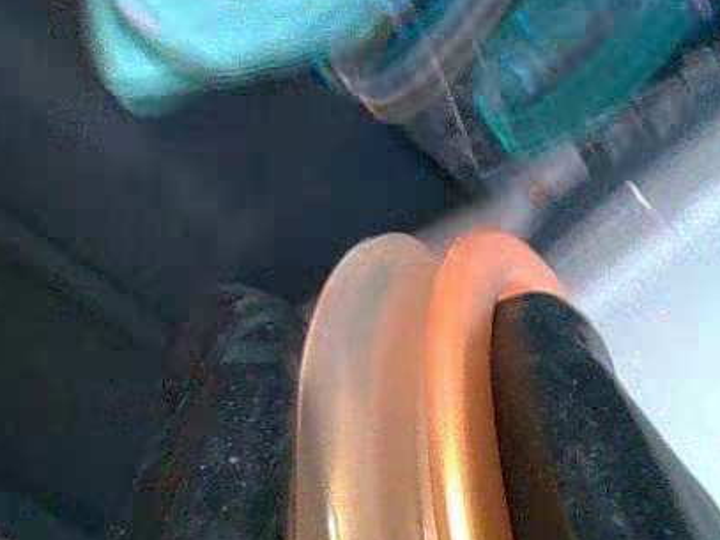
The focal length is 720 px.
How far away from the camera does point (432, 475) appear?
0.240 ft

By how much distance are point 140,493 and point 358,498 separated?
0.070 ft

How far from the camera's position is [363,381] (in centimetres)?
8.2

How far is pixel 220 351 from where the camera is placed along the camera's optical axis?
7.6 centimetres

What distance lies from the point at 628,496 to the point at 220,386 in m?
0.038

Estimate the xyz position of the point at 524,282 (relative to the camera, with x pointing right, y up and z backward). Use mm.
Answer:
(25, -2, -109)

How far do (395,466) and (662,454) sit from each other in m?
0.026

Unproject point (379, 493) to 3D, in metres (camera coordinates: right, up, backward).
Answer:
(0.002, -0.023, -0.072)

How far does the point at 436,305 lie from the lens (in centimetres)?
9.1

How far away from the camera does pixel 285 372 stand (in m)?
0.076

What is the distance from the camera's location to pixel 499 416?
78 millimetres

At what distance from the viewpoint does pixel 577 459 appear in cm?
6.3

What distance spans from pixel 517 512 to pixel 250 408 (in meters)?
0.028

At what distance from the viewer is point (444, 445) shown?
0.073 meters

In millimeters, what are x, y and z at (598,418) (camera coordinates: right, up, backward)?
(22, -14, -66)

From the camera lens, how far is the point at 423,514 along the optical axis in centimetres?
7.2
